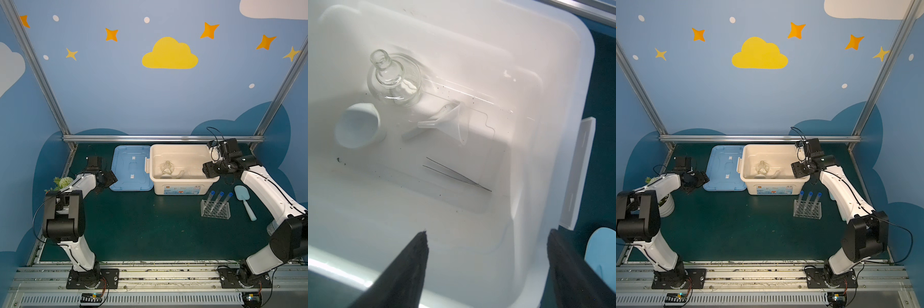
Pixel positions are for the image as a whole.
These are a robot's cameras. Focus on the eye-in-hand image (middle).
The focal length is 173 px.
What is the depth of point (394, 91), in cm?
26.1
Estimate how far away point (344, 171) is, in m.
0.28
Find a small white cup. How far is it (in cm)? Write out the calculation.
Location: (357, 129)
Endpoints: (349, 106), (364, 145)
Size in pixels = sqrt((364 - 349)^2 + (145 - 106)^2) = 42 px
Real size ≈ 6.0 cm
Depth = focal length * real size / size in pixels = 173 * 6.0 / 42 = 24.7 cm
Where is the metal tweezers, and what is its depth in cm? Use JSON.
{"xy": [458, 174], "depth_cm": 29.0}
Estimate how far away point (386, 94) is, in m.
0.26
